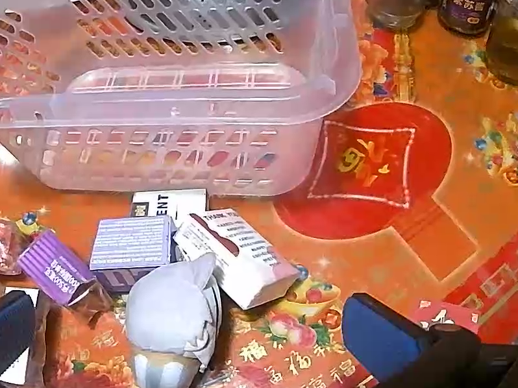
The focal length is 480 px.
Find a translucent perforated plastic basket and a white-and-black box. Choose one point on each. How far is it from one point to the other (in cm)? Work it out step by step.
Translucent perforated plastic basket: at (332, 22), depth ≈ 28.6 cm
White-and-black box: at (167, 204), depth ≈ 36.2 cm
Gap in the image plane ≈ 16.0 cm
Depth gap = 36.2 − 28.6 = 7.6 cm
Distance = √(gap in the image plane² + depth gap²) = √(16.0² + 7.6²) = 17.7 cm
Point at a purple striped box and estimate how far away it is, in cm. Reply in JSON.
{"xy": [54, 270], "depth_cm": 31.5}
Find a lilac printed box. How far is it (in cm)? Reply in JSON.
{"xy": [130, 245], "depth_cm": 32.1}
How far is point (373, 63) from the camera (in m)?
0.435
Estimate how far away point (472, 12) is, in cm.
40.3
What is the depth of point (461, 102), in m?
0.391
